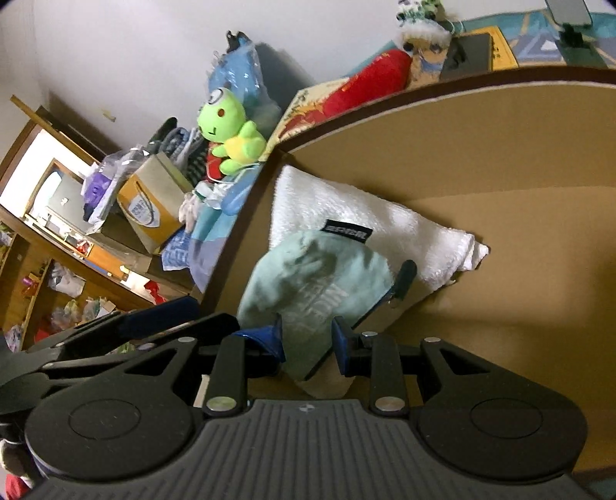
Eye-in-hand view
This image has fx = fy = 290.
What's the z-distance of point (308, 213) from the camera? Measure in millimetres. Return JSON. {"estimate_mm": 195}
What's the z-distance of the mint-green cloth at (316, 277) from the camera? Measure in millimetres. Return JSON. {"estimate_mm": 161}
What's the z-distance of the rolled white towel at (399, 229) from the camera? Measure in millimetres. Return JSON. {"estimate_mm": 189}
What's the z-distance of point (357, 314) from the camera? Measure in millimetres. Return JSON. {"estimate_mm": 163}
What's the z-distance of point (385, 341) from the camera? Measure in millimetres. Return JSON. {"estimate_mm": 95}
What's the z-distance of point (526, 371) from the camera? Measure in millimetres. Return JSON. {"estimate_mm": 130}
